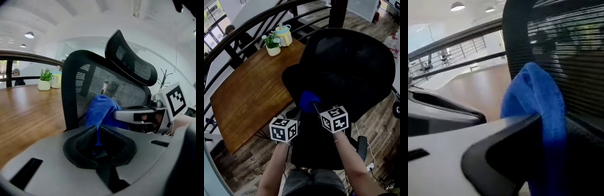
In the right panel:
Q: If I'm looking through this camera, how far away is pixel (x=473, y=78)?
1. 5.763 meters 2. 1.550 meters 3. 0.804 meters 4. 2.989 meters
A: 3. 0.804 meters
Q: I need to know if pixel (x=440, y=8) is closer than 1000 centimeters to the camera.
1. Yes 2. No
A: 1. Yes
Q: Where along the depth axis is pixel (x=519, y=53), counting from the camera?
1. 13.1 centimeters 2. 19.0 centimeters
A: 2. 19.0 centimeters
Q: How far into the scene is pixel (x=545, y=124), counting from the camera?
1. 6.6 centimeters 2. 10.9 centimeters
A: 2. 10.9 centimeters
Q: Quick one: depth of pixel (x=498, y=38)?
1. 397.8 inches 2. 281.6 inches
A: 2. 281.6 inches
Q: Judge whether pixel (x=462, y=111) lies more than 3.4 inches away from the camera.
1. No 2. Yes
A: 2. Yes
